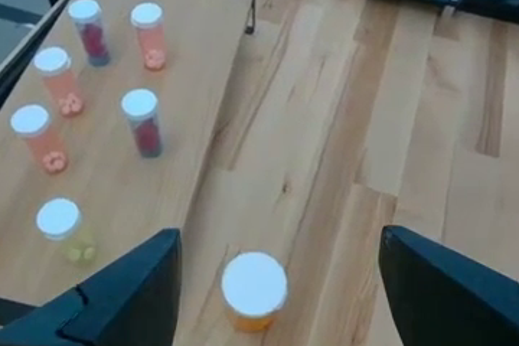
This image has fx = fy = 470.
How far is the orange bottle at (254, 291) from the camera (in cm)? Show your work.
True size ~ 4.5 cm
Edge pixels: (221, 291), (287, 291)
Size in the image = 287 - 221 = 66 px
Distance from the camera = focal length * true size / size in the image = 470 * 4.5 / 66 = 32.0 cm
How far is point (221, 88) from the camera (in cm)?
44.6
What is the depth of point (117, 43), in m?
0.475
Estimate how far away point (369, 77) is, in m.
0.517
